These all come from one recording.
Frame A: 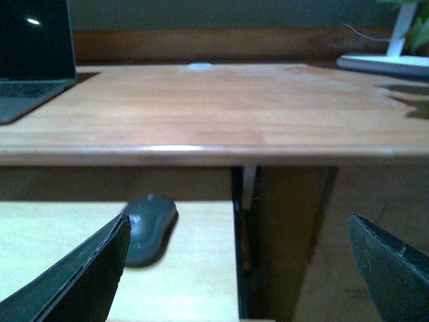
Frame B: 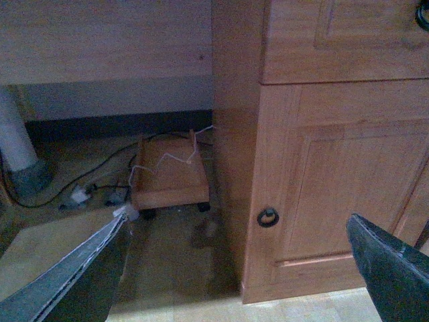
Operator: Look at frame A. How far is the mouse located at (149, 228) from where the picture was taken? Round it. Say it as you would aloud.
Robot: Twenty-six centimetres.
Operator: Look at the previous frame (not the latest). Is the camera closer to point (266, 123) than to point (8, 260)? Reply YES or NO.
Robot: NO.
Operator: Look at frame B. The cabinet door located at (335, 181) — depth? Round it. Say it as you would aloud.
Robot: Forty-six centimetres.
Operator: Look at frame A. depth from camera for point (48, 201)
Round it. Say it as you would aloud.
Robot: Thirty-five centimetres.
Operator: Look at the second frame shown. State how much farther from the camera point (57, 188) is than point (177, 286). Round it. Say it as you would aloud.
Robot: Forty-six centimetres.
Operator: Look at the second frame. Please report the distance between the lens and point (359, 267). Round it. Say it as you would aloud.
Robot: Nine centimetres.
